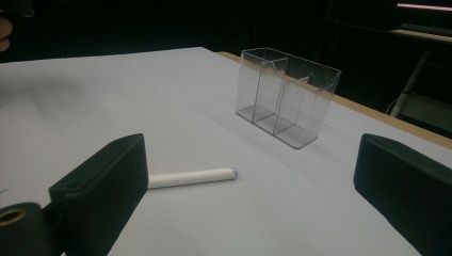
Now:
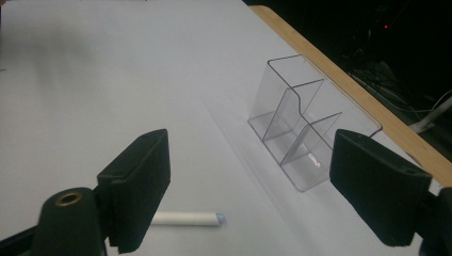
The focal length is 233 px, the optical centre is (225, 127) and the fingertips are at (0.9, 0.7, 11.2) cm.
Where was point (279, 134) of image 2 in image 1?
[265, 117]
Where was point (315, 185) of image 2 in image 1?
[307, 143]
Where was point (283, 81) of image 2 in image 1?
[258, 59]
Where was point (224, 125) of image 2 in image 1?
[216, 118]
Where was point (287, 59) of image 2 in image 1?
[256, 50]
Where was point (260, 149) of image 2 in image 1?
[253, 129]
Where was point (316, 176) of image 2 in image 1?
[307, 138]
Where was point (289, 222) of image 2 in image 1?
[296, 169]
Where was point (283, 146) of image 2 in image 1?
[271, 124]
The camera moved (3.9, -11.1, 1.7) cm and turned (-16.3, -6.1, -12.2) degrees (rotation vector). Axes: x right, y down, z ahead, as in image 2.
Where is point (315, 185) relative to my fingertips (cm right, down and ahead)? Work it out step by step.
Match in image 1: (307, 143)
Lens distortion: small
Without the rotation = (307, 143) rotated by (16.3, 6.1, 12.2) degrees = (339, 97)
Shift in y = 97 - 185 = -88 px
Pixels from centre = 97 - 127 = -30 px
Depth = (focal length * move down - pixels from centre * move ahead) / shift = (233 * (-11.1) - (-30) * 1.7) / (-88) = (-2586.3 - (-51)) / (-88) = -2535.3 / (-88) = 28.8 cm
Right of the camera = (x - centre x) * depth / focal length = (315 - 225) * 28.8 / 233 = 11.1 cm
Down from the camera = (y - centre y) * depth / focal length = (185 - 127) * 28.8 / 233 = 7.2 cm
From the fingertips = (right, down, depth) - fingertips = (11.1, 7.2, 28.8) - (0.9, 0.7, 11.2) = (10.2, 6.5, 17.6) cm
Between the fingers? no
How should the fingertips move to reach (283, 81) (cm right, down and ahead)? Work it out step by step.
Match in image 1: (258, 59)
Lens distortion: small
Without the rotation = (258, 59) rotated by (16.3, 6.1, 12.2) degrees = (314, -11)
Shift in y = -11 - 81 = -92 px
Pixels from centre = -11 - 127 = -138 px
Depth = (focal length * move down - pixels from centre * move ahead) / shift = (233 * (-11.1) - (-138) * 1.7) / (-92) = (-2586.3 - (-234.6)) / (-92) = -2351.7 / (-92) = 25.6 cm
Right of the camera = (x - centre x) * depth / focal length = (283 - 225) * 25.6 / 233 = 6.4 cm
Down from the camera = (y - centre y) * depth / focal length = (81 - 127) * 25.6 / 233 = -5.1 cm
From the fingertips = (right, down, depth) - fingertips = (6.4, -5.1, 25.6) - (0.9, 0.7, 11.2) = (5.5, -5.8, 14.4) cm
Between the fingers? no
